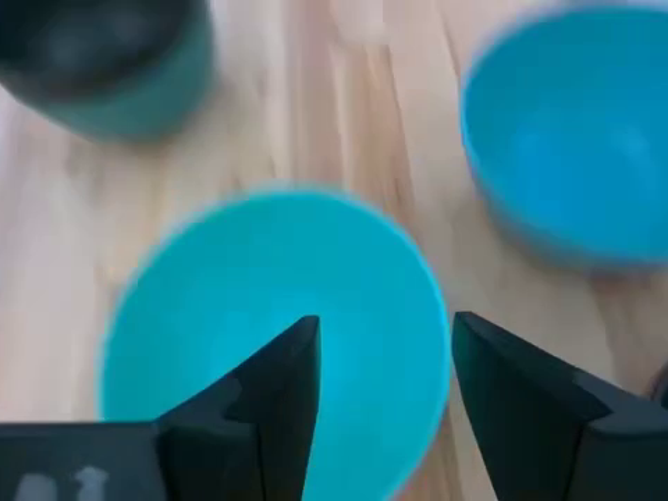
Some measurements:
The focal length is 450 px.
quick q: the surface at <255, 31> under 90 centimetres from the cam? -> Yes.
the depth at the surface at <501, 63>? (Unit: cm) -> 24.2 centimetres.
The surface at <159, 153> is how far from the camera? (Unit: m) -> 0.343 metres.
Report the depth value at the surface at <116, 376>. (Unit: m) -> 0.195 metres.
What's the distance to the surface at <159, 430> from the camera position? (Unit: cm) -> 3.5 centimetres.
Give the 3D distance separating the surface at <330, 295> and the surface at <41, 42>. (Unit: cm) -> 28.3 centimetres.
